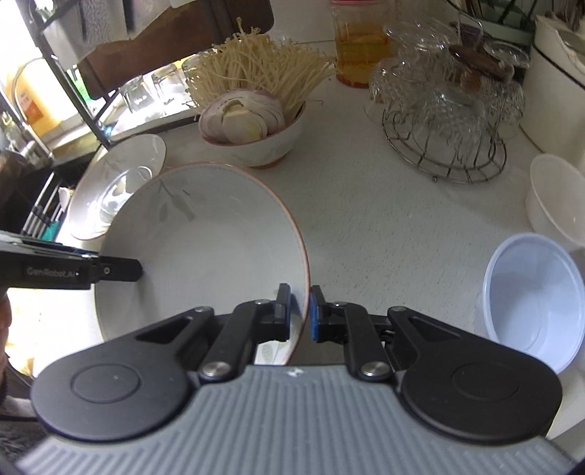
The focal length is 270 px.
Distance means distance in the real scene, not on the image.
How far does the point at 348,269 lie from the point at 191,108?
13.75 inches

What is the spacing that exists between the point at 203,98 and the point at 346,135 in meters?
0.175

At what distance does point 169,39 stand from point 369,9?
0.304 meters

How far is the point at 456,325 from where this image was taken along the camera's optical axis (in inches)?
7.17

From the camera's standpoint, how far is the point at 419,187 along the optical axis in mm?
259

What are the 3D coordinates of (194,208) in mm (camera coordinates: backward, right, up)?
(-192, -77, 12)

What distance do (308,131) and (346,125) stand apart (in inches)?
1.97

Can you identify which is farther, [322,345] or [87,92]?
[87,92]

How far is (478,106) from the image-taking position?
0.610 ft

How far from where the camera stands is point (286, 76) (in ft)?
0.804

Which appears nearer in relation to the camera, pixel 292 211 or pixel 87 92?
pixel 292 211

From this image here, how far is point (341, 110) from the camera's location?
347mm

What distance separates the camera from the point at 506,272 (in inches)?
7.22

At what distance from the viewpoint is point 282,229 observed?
164mm

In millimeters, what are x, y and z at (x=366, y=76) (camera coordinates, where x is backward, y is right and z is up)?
(-363, 109, 231)

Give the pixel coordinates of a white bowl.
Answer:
(556, 197)

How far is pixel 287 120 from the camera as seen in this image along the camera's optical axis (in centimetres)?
24.7

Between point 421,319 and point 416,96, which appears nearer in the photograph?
point 421,319
